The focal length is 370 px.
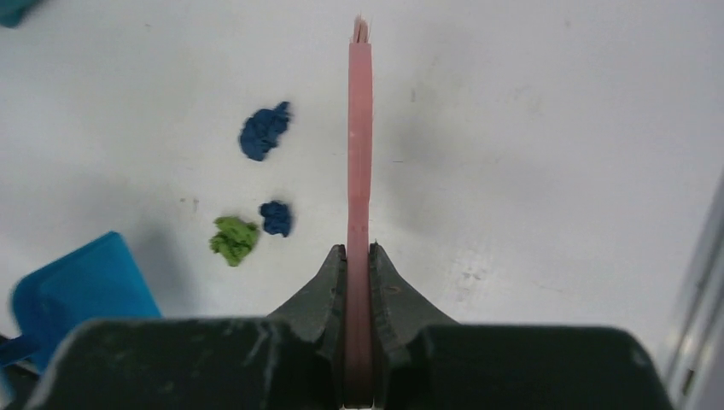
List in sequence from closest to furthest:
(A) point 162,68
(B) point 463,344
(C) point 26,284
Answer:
(B) point 463,344, (C) point 26,284, (A) point 162,68

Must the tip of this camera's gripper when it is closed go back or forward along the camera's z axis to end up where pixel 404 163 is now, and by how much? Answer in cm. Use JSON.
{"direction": "forward", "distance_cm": 22.6}

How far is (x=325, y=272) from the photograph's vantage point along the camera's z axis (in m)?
0.108

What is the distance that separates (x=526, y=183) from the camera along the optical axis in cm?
35.8

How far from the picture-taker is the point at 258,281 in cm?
39.7

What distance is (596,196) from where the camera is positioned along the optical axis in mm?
349

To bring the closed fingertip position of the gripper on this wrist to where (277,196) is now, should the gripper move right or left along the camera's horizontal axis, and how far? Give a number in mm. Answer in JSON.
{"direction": "left", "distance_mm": 86}

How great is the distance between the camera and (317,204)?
0.388 m

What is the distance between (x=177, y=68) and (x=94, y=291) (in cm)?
24.7

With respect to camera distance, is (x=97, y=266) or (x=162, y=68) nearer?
(x=97, y=266)

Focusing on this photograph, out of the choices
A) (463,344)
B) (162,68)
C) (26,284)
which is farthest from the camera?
(162,68)

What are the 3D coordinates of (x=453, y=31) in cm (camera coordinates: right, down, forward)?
(9.5, -17.2, 36.8)

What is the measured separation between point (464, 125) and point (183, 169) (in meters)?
0.307

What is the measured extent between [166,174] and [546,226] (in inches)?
16.01

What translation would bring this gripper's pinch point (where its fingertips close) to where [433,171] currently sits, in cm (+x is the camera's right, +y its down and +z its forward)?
(7.6, -5.0, 22.2)

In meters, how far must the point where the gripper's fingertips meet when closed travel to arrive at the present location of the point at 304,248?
0.249

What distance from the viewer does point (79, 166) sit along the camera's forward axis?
1.415ft

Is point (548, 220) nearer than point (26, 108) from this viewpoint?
Yes

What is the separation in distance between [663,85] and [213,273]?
48.8 centimetres

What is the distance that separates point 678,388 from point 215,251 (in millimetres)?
473

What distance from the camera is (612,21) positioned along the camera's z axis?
347mm

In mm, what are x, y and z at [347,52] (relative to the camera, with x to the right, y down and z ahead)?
(-12, -156, 383)

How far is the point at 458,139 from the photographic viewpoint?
368mm

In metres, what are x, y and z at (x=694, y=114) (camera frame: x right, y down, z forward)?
(0.313, -0.082, 0.338)

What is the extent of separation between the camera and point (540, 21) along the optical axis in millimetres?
356

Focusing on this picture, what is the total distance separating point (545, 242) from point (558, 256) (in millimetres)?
19

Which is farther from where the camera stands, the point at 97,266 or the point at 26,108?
the point at 26,108
